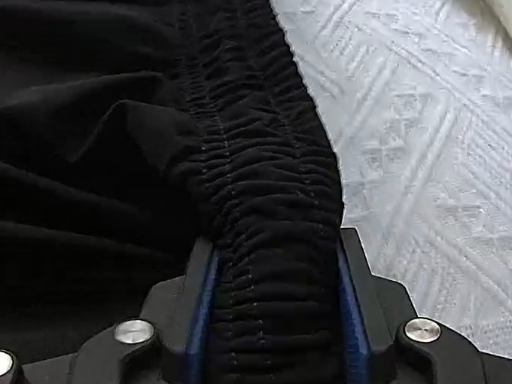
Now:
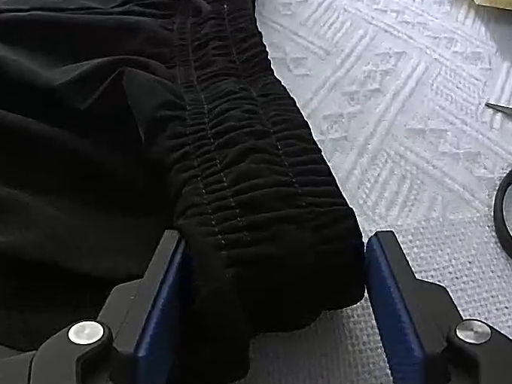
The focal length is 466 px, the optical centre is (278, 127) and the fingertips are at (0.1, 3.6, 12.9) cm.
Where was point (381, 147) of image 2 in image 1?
[408, 232]
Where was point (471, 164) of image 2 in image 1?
[506, 252]
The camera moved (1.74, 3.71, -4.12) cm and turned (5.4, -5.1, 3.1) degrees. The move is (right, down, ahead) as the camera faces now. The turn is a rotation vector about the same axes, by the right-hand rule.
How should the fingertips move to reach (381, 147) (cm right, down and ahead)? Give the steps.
Same point in image 1: (408, 232)
Lens distortion: small
Without the rotation = (408, 232) rotated by (-5.4, 5.1, -3.1) degrees = (465, 274)
Shift in y = 274 - 147 = 127 px
Pixels from centre = 274 - 127 = 147 px
Depth = (focal length * move down - pixels from centre * move ahead) / shift = (466 * 3.71 - 147 * (-4.12)) / 127 = (1728.86 - (-605.64)) / 127 = 2334.5 / 127 = 18.4 cm
Right of the camera = (x - centre x) * depth / focal length = (381 - 278) * 18.4 / 466 = 4.1 cm
Down from the camera = (y - centre y) * depth / focal length = (147 - 127) * 18.4 / 466 = 0.8 cm
Offset = (right, down, depth) - fingertips = (4.1, 0.8, 18.4) - (0.1, 3.6, 12.9) = (4.0, -2.8, 5.5) cm
Is that point where the fingertips would close? no
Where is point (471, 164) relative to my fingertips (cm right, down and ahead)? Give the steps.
Same point in image 1: (506, 252)
Lens distortion: too large to triangulate
Depth: about 17.2 cm
Right of the camera: about 7.6 cm
Down from the camera: about 1.4 cm
Offset = (right, down, depth) - fingertips = (7.6, 1.4, 17.2) - (0.1, 3.6, 12.9) = (7.5, -2.2, 4.3) cm
Is that point where the fingertips would close? no
